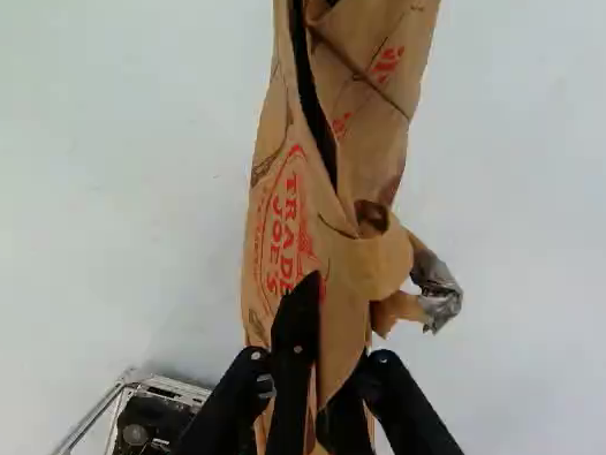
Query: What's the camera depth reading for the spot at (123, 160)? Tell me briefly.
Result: Roughly 707 mm.
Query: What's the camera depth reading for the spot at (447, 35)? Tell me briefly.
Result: Estimated at 688 mm.
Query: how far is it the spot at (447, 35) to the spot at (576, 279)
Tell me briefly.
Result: roughly 782 mm
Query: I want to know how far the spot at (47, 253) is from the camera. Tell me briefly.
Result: 726 mm.
